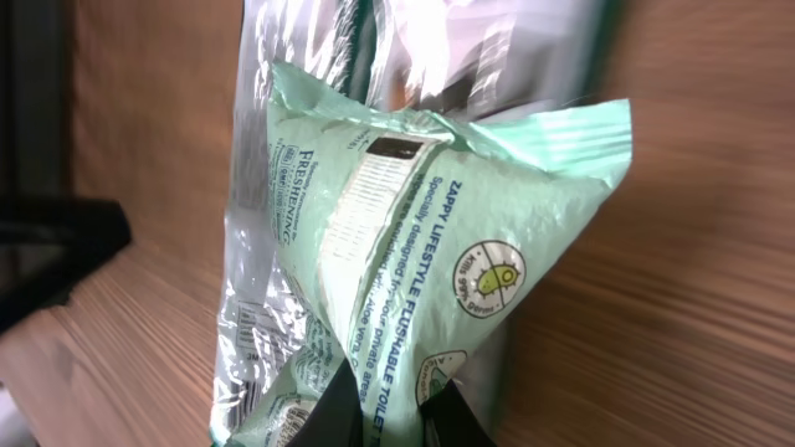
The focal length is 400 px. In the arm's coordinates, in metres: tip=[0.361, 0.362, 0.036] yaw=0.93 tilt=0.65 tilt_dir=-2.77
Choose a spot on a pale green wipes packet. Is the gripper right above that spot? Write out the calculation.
Pale green wipes packet: pixel (431, 209)
Going straight down, the gripper lands at: (469, 316)
Gap right in the picture ≈ 0.016 m (as if seen from straight overhead; perspective puts the point's pixel left of the landing spot)
Gap up in the picture ≈ 0.038 m
Picture right, in the arm's axes = (cos(yaw), sin(yaw)) = (cos(0.93), sin(0.93)) = (0.598, 0.802)
Picture up, in the arm's axes = (-sin(yaw), cos(yaw)) = (-0.802, 0.598)
Move = gap right × picture right + gap up × picture up = 0.016 × (0.598, 0.802) + 0.038 × (-0.802, 0.598) = (-0.021, 0.036) m
Target = tip + move = (0.361, 0.362) + (-0.021, 0.036) = (0.340, 0.398) m
Length of the move = √((-0.021)² + 0.036²) = 0.042 m
Lined up (within 0.02 m)? 0.042 ≥ 0.02, so no
